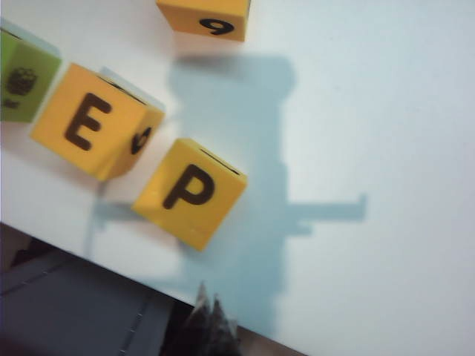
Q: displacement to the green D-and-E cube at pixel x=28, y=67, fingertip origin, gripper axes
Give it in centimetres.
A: 12.6 cm to the left, then 3.0 cm up, then 15.0 cm forward.
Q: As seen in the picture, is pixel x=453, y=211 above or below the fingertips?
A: Above.
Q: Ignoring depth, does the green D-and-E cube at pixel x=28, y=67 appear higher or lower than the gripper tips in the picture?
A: Higher.
